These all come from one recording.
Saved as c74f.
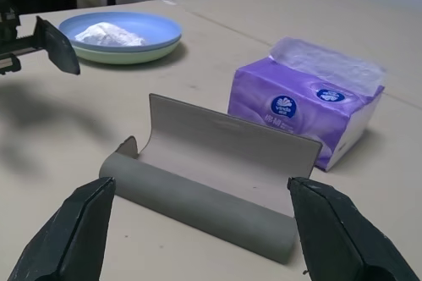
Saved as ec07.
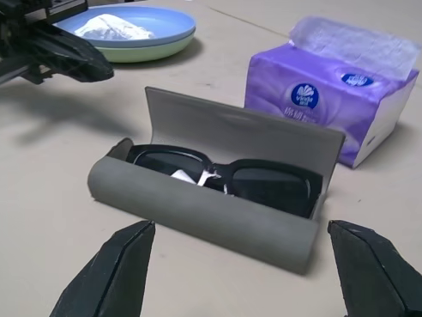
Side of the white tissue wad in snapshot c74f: left.
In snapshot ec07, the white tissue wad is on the right.
